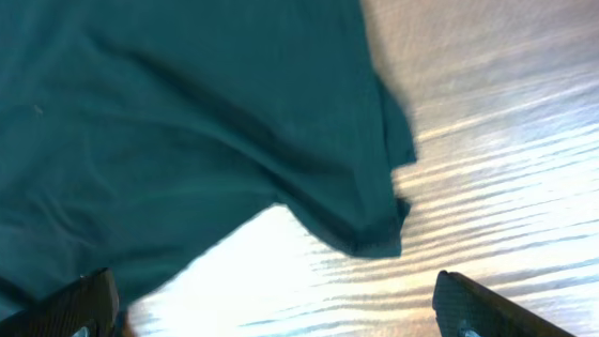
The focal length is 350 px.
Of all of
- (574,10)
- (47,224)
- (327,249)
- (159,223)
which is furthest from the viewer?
(47,224)

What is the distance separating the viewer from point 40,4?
270 mm

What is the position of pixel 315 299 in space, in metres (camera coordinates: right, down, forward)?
(0.013, 0.112, 0.303)

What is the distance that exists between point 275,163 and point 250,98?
53 mm

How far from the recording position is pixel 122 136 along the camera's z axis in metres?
0.29

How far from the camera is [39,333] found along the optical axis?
63 millimetres

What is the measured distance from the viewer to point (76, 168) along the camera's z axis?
30.6 cm

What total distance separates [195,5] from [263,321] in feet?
0.90

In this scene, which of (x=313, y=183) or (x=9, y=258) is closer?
(x=313, y=183)

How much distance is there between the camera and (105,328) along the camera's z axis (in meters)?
0.09

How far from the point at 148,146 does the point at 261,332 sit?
19.7cm

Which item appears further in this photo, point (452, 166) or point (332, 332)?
point (332, 332)

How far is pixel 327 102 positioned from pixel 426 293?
171mm

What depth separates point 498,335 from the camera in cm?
7.2

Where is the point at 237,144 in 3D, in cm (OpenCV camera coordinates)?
(-4.8, -1.9, 27.0)

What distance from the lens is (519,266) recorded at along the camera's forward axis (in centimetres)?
26.5

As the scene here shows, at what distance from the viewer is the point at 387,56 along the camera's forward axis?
239mm

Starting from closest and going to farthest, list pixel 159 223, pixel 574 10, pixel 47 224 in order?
pixel 574 10 → pixel 159 223 → pixel 47 224

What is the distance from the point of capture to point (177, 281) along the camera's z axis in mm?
324

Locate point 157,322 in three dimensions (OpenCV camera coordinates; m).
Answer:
(-0.142, 0.154, 0.342)

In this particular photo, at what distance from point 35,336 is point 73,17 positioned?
29.1cm

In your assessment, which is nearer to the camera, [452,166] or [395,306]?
[452,166]

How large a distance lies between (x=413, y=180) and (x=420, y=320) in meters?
0.12
